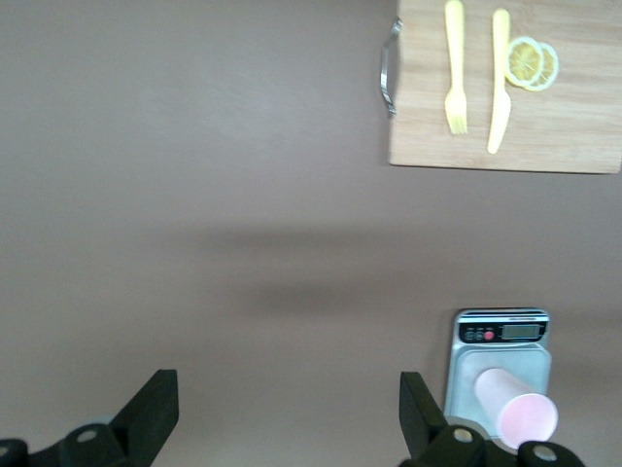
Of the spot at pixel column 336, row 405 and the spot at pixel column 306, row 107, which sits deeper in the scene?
the spot at pixel column 336, row 405

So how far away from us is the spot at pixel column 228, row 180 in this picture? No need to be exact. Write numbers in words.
forty-eight centimetres

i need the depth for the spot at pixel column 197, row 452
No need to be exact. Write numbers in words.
fifty-five centimetres

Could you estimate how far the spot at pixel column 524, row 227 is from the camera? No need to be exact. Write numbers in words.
fifty-four centimetres

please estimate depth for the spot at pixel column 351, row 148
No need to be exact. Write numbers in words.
forty-nine centimetres

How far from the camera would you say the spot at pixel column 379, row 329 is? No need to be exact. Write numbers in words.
fifty-four centimetres

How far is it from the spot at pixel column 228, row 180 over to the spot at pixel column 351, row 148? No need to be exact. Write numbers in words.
sixteen centimetres

